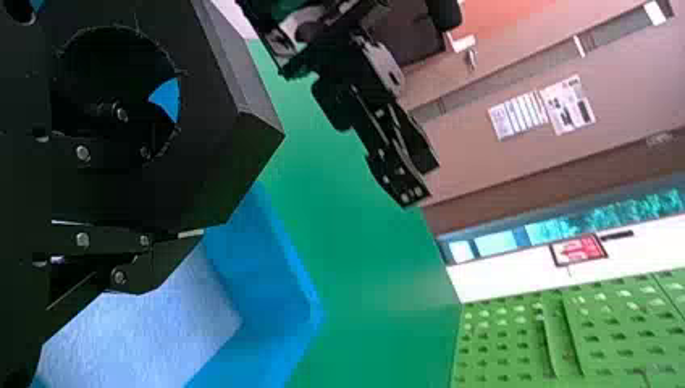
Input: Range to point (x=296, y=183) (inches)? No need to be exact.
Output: 23 inches.
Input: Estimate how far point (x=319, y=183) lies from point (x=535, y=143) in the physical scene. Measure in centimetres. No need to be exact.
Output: 206 centimetres.
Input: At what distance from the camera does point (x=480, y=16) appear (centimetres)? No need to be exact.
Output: 227 centimetres.
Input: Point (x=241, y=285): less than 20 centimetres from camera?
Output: No.
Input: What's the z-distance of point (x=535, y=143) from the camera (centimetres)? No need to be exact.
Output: 223 centimetres.
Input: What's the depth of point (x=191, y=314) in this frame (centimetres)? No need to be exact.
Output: 34 centimetres.
